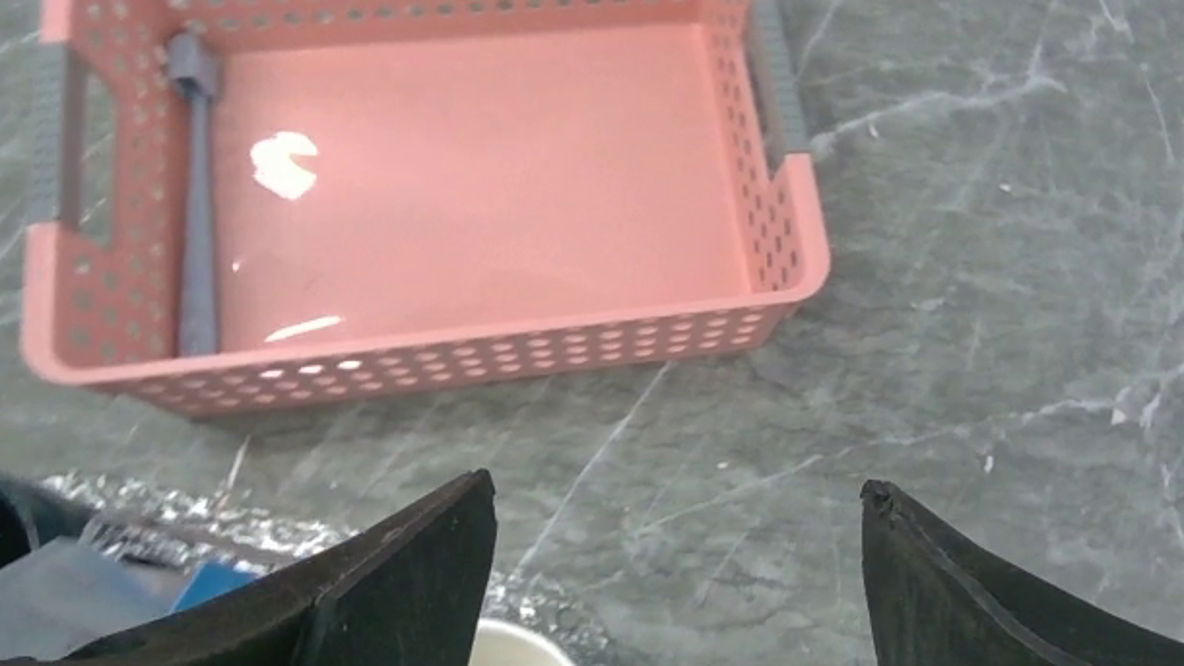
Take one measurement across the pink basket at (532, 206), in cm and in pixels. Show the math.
Real size ≈ 29.6 cm
Edges: (41, 170), (812, 170)
Size in pixels = 812 − 41 = 771 px
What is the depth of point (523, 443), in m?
0.39
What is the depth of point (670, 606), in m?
0.37
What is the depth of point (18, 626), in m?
0.21
